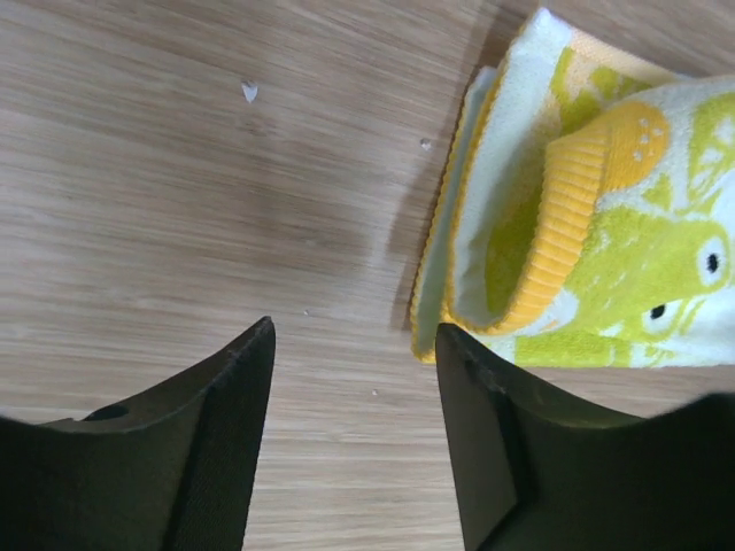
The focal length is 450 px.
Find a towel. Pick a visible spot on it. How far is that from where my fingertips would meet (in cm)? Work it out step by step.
Where the fingertips would meet: pixel (358, 333), depth: about 14.9 cm
Towel: pixel (575, 207), depth: about 14.2 cm
Forward = object depth - fingertip depth = 14.2 - 14.9 = -0.7 cm
Right of the fingertips: about 6.9 cm
Down from the fingertips: about -4.1 cm
Total distance = sqrt(forward^2 + right^2 + down^2) = sqrt((-0.7)^2 + 6.9^2 + (-4.1)^2) = 8.1 cm
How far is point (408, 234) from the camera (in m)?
0.18
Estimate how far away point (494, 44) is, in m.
0.16
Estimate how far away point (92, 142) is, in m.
0.14
